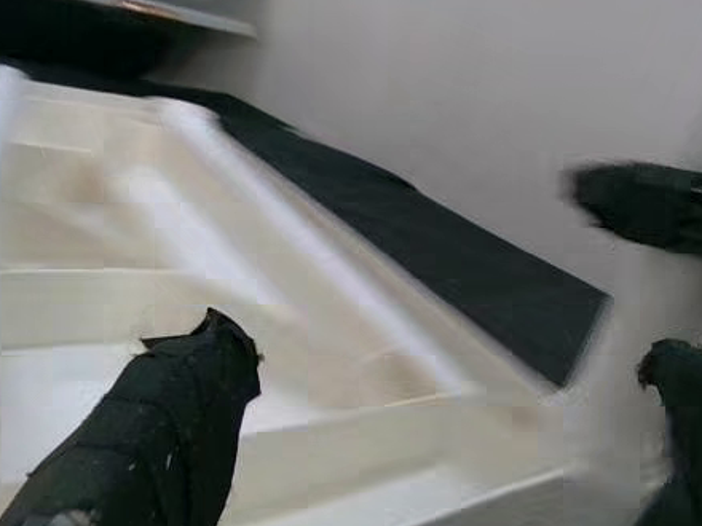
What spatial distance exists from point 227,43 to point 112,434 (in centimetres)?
86.6

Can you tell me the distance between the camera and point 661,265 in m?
0.212

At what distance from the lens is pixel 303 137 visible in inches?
30.59

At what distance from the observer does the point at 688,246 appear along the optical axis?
0.661ft

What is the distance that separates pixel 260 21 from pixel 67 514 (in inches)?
33.26

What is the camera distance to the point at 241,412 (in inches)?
3.90

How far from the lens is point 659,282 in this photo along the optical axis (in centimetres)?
21.4

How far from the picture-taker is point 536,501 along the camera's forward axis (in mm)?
220

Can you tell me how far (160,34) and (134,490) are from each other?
82.0 cm

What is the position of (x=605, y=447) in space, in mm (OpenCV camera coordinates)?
(96, 70, 234)

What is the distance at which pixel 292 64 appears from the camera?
2.663 feet

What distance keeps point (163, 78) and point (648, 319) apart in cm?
77.9

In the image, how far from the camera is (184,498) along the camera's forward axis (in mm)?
75

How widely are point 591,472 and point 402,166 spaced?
53.3 centimetres

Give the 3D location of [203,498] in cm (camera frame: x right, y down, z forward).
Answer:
(-1.8, 2.8, 8.0)

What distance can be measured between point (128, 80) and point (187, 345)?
0.800 metres

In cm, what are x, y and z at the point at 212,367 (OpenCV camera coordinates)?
(-1.8, 1.4, 8.8)

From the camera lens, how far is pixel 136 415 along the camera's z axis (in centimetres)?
7.1
